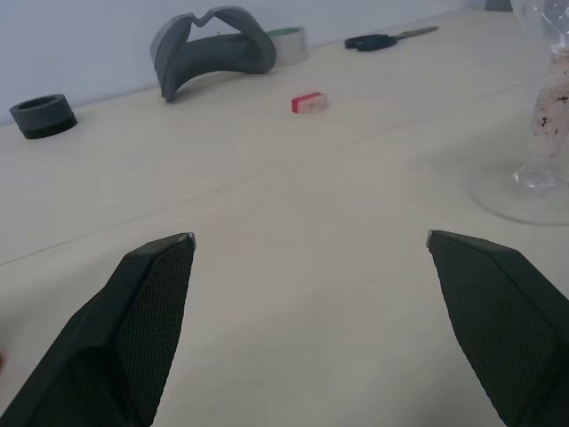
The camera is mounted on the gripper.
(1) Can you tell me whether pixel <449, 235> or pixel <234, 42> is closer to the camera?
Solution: pixel <449, 235>
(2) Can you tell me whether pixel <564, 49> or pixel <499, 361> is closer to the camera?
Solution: pixel <499, 361>
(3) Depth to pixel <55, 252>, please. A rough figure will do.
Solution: ~9 inches
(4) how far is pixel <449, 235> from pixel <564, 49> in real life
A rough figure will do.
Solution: ~5 inches
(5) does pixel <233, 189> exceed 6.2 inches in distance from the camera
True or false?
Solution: true
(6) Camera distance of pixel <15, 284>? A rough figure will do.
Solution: ~8 inches
